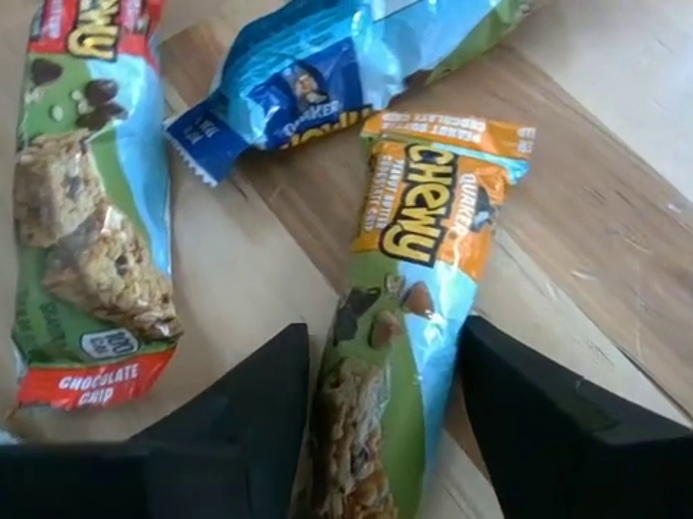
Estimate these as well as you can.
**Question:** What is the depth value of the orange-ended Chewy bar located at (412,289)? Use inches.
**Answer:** 3.7 in.

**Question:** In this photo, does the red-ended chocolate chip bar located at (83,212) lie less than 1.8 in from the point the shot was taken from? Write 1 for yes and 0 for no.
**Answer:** 0

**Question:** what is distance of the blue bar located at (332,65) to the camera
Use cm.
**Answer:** 10.7 cm.

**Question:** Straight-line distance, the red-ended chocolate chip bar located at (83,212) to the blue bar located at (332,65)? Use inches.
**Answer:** 2.5 in.

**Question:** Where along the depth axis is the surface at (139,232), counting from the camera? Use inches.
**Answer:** 4.0 in.

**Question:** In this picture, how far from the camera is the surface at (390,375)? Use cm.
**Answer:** 8.6 cm.

